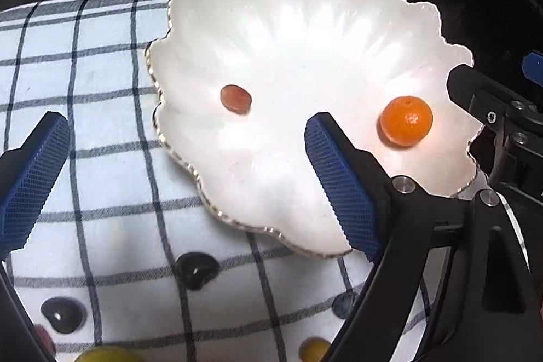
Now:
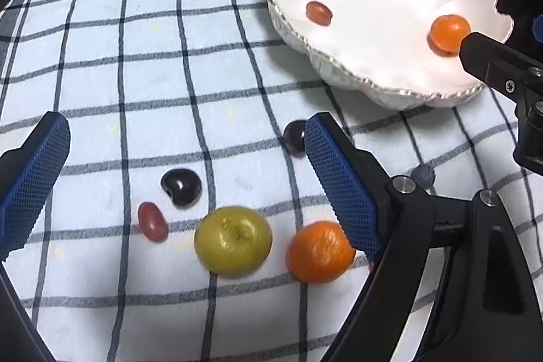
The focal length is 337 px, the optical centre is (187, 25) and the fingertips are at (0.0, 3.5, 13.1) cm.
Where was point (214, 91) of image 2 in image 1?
[102, 205]
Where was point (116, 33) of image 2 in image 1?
[3, 123]
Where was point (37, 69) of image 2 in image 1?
out of view
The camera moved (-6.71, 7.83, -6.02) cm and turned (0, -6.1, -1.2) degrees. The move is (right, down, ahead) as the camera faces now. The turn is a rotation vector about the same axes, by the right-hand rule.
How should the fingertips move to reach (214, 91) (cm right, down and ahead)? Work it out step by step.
In image 1: (102, 205)
Lens distortion: too large to triangulate
Depth by eye ≈ 28.8 cm
Right of the camera = (x - centre x) × depth / focal length = (214 - 187) × 28.8 / 337 = 2.3 cm
Down from the camera = (y - centre y) × depth / focal length = (91 - 25) × 28.8 / 337 = 5.6 cm
Offset = (right, down, depth) - fingertips = (2.3, 5.6, 28.8) - (0.0, 3.5, 13.1) = (2.3, 2.1, 15.7) cm
Between the fingers? no
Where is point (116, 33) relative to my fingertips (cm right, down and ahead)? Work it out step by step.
In image 1: (3, 123)
Lens distortion: too large to triangulate
Depth by eye ≈ 34.0 cm
Right of the camera = (x - centre x) × depth / focal length = (116 - 187) × 34.0 / 337 = -7.2 cm
Down from the camera = (y - centre y) × depth / focal length = (33 - 25) × 34.0 / 337 = 0.8 cm
Offset = (right, down, depth) - fingertips = (-7.2, 0.8, 34.0) - (0.0, 3.5, 13.1) = (-7.2, -2.7, 20.9) cm
Between the fingers? no
